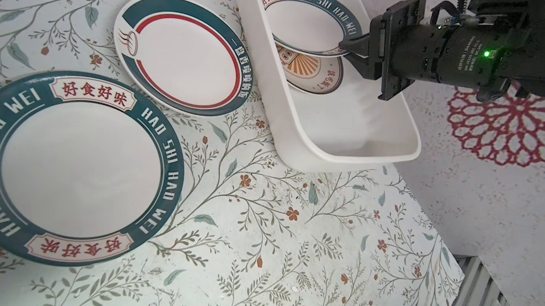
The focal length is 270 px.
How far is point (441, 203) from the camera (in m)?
0.52
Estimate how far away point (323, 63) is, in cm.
46.7
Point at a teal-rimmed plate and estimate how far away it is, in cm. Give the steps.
Position in the image: (68, 162)
Endpoints: (68, 71), (68, 265)
Apparent span = 265 - 71 = 194 px
Actual span ≈ 18.2 cm
Depth = focal length * actual span / apparent span = 270 * 18.2 / 194 = 25.3 cm
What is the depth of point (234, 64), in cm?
38.9
